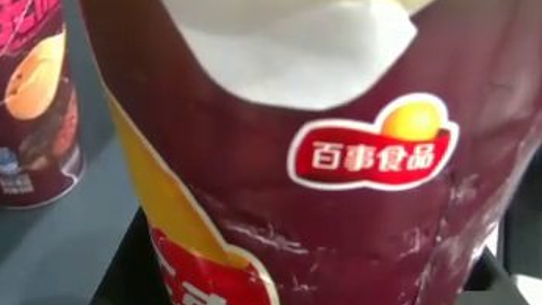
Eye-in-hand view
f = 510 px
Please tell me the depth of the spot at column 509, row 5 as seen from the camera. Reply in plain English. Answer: Its depth is about 4.0 cm.
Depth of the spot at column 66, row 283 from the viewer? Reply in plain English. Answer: Maybe 26.7 cm.
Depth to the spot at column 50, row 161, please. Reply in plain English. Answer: Roughly 28.3 cm.
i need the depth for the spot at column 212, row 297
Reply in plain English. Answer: 6.2 cm.
